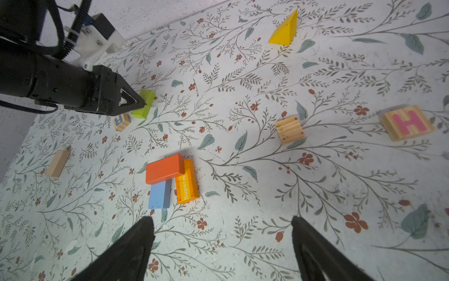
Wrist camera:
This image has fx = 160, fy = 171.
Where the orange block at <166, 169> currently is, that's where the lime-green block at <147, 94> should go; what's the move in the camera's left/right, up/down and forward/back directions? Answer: 79 millimeters to the right; 132 millimeters down; 106 millimeters back
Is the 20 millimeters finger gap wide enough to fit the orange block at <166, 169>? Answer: no
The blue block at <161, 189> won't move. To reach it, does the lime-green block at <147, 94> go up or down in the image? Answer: down
